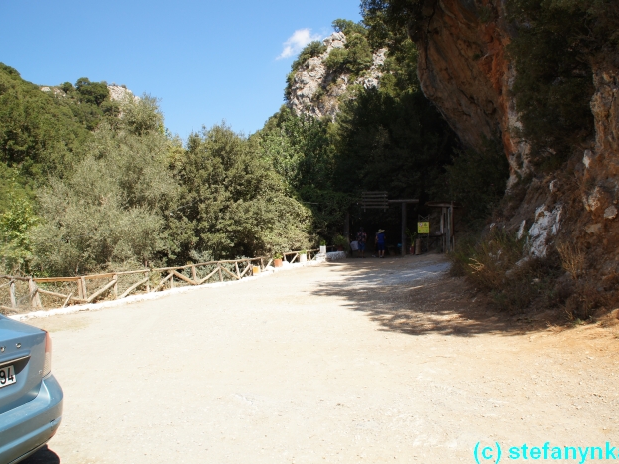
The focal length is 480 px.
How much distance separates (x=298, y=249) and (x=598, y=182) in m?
17.3

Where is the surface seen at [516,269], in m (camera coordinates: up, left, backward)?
(-0.65, -3.56, -8.14)

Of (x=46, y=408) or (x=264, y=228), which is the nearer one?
(x=46, y=408)

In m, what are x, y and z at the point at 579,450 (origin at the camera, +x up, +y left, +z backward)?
(-1.50, -1.85, -3.24)

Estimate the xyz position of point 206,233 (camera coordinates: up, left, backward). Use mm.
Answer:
(-85, 4440, -20451)

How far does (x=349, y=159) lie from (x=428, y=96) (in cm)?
778

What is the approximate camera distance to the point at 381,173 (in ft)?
89.0

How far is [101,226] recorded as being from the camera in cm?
1626

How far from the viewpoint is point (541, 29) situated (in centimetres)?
836

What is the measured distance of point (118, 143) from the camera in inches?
898

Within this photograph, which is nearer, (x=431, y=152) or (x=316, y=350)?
(x=316, y=350)

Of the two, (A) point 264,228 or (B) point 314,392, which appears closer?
(B) point 314,392

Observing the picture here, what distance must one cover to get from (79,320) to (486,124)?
17.4 m

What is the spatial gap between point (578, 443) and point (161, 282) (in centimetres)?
1261

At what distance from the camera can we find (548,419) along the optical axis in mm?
3719

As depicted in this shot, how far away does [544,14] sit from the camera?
802cm

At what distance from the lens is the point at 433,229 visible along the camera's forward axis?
26.3m

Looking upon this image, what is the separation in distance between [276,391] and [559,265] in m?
5.39

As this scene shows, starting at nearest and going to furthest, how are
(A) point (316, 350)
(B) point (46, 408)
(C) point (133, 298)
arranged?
(B) point (46, 408), (A) point (316, 350), (C) point (133, 298)

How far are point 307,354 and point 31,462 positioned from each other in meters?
3.39

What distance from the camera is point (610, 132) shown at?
728cm

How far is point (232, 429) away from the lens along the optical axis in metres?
3.93

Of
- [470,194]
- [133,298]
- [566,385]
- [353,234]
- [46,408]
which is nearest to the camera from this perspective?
[46,408]
